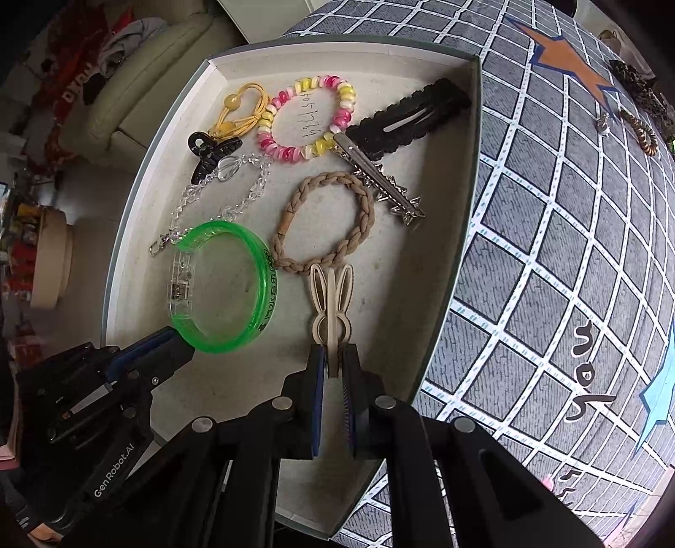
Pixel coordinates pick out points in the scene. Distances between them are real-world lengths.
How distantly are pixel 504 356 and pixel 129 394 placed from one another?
0.194 m

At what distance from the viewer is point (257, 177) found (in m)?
0.147

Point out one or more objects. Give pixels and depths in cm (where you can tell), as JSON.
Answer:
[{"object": "grey grid-pattern cloth", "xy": [549, 253], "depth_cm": 10.8}, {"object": "pink-and-yellow coil bracelet", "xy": [308, 122]}, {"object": "beige rabbit-eared clip", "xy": [331, 295], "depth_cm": 12.9}, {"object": "black snap clip", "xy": [414, 114], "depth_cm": 12.2}, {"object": "shallow tray", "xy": [473, 139], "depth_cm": 9.5}, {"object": "yellow hair tie", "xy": [245, 110]}]

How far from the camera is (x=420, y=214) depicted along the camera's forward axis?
12.2 centimetres

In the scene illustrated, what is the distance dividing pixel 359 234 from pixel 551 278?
114mm

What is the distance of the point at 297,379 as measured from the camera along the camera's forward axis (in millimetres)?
97

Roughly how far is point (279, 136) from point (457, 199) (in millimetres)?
115

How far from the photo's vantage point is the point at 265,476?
0.048 metres

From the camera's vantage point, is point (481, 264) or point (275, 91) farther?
point (275, 91)

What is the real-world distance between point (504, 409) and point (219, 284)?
0.607 feet

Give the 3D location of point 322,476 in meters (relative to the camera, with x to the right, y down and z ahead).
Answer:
(-0.005, 0.118, 0.131)

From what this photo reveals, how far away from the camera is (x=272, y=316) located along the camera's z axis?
140mm

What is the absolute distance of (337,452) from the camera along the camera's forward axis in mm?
129

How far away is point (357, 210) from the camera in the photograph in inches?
5.17

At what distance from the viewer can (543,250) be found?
10.9 cm

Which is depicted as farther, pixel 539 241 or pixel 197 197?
pixel 197 197

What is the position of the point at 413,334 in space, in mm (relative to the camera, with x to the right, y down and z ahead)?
(41, 23, 121)
